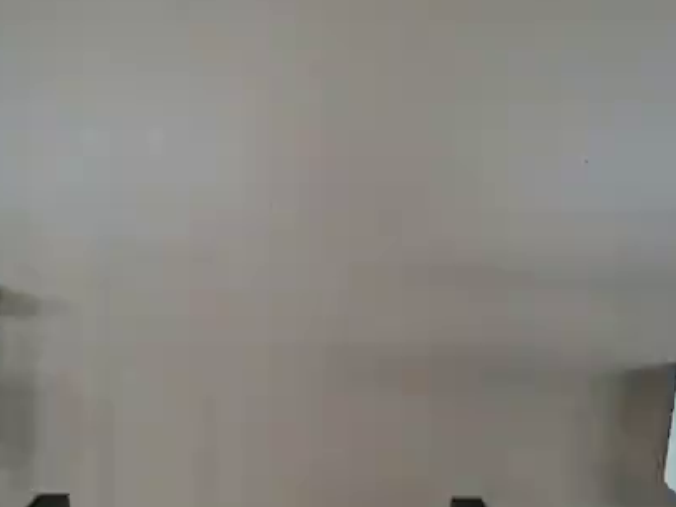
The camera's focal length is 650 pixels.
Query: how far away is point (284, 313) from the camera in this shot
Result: The depth is 62.1 cm.
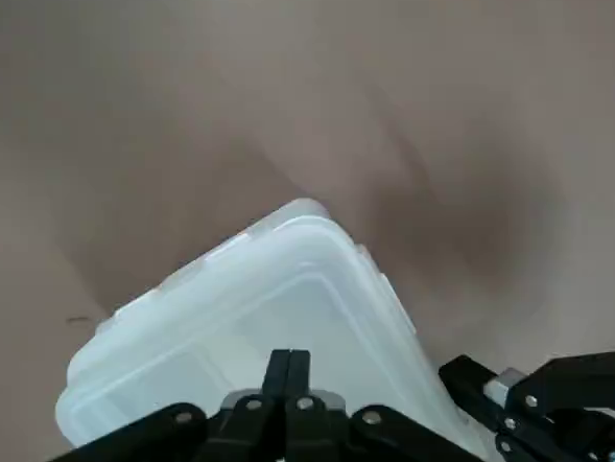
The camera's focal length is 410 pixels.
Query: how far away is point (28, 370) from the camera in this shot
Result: The depth is 30.5 cm.
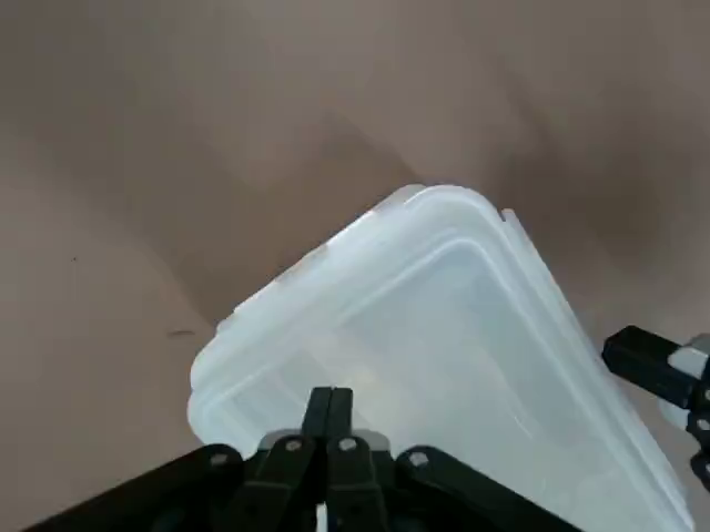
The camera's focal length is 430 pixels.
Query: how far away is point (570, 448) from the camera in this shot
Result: The depth is 26.3 cm.
